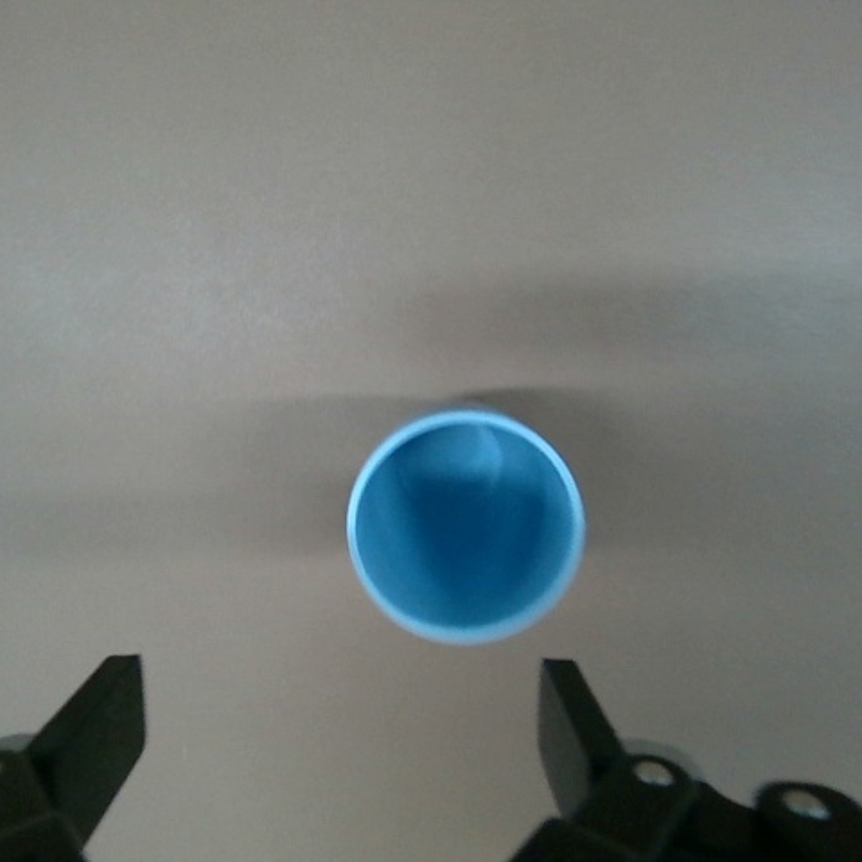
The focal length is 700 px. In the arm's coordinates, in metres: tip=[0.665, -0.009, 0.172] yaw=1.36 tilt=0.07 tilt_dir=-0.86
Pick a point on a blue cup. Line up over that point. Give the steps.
Blue cup: at (464, 510)
Going straight down, the gripper lands at: (378, 520)
Offset right in the picture ≈ 0.040 m
Offset up in the picture ≈ 0.005 m
Picture right, in the arm's axes = (cos(yaw), sin(yaw)) = (cos(1.36), sin(1.36)) = (0.209, 0.978)
Picture up, in the arm's axes = (-sin(yaw), cos(yaw)) = (-0.978, 0.209)
Move = offset right × picture right + offset up × picture up = 0.040 × (0.209, 0.978) + 0.005 × (-0.978, 0.209) = (0.003, 0.040) m
New position = tip + move = (0.665, -0.009) + (0.003, 0.040) = (0.668, 0.031) m
Distance to move = √(0.003² + 0.040²) = 0.040 m
Lined up before moving (within 0.02 m)? 0.040 ≥ 0.02, so no
